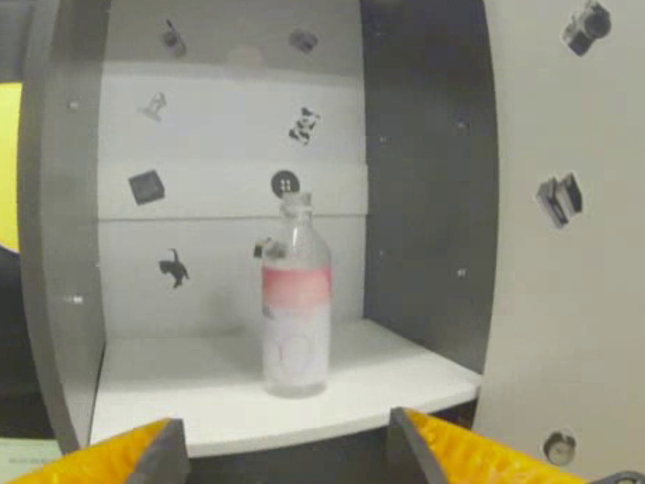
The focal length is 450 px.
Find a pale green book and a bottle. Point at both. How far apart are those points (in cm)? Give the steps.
Pale green book: pixel (13, 456), depth ≈ 45.8 cm
Bottle: pixel (293, 260), depth ≈ 37.1 cm
Offset across the image ≈ 55.0 cm
Depth offset = 45.8 - 37.1 = 8.7 cm
Distance = √(offset across the image² + depth offset²) = √(55.0² + 8.7²) = 55.7 cm
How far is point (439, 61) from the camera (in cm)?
45.4
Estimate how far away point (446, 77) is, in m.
0.446
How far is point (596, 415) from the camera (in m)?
0.235
